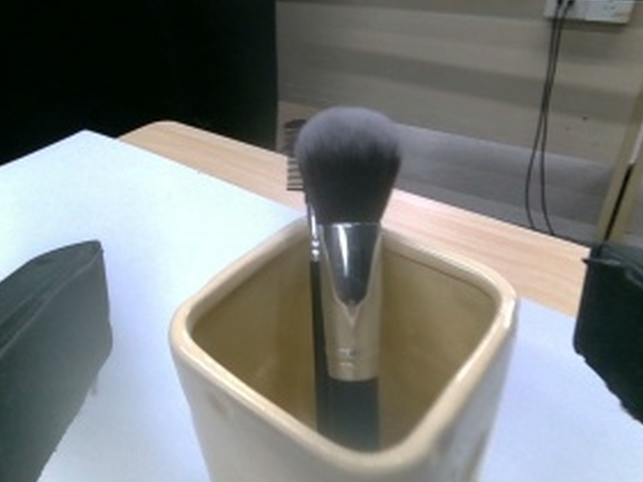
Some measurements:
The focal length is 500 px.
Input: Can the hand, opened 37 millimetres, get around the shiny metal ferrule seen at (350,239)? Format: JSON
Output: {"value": true}
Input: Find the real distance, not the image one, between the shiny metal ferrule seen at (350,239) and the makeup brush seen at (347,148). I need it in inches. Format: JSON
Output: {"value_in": 1.2}
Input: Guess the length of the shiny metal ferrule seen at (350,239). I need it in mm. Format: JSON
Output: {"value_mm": 49}
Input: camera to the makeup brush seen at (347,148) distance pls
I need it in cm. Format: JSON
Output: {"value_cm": 15.6}
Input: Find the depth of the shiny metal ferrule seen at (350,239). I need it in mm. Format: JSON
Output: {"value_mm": 162}
